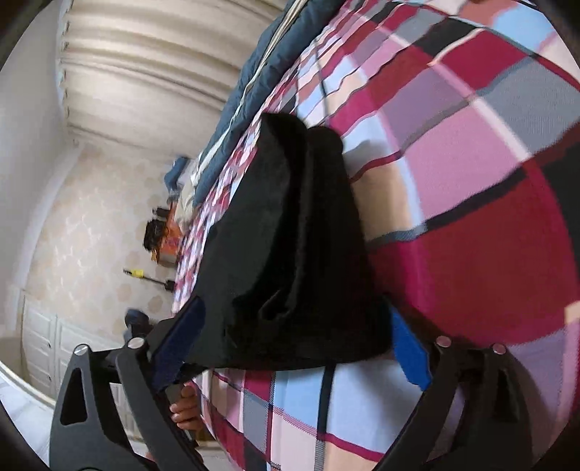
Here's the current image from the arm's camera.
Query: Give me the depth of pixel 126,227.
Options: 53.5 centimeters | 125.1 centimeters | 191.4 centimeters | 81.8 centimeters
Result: 191.4 centimeters
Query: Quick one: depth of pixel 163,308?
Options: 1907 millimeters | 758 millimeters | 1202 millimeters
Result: 1907 millimeters
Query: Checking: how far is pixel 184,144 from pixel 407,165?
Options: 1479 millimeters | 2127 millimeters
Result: 2127 millimeters
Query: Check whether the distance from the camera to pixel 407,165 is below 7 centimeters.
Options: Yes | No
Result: No
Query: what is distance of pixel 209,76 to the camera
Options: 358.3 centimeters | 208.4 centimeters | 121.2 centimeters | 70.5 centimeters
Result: 121.2 centimeters
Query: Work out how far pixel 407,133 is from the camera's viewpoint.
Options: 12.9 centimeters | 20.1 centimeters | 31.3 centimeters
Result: 12.9 centimeters
